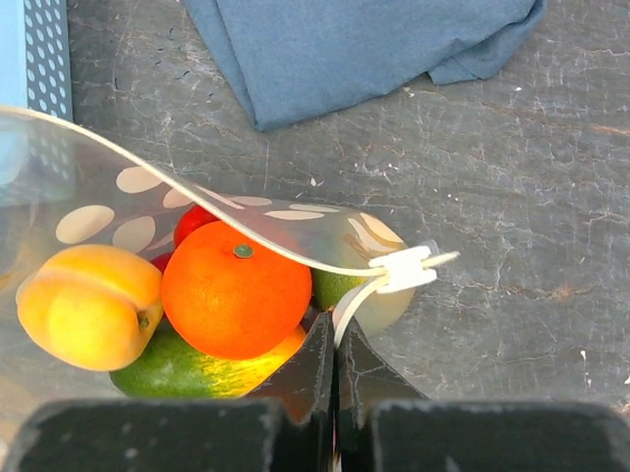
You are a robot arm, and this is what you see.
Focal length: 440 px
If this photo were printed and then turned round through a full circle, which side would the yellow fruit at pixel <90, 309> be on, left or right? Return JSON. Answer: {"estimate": "left"}
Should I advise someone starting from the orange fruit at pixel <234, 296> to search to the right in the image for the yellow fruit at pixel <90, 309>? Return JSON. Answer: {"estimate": "no"}
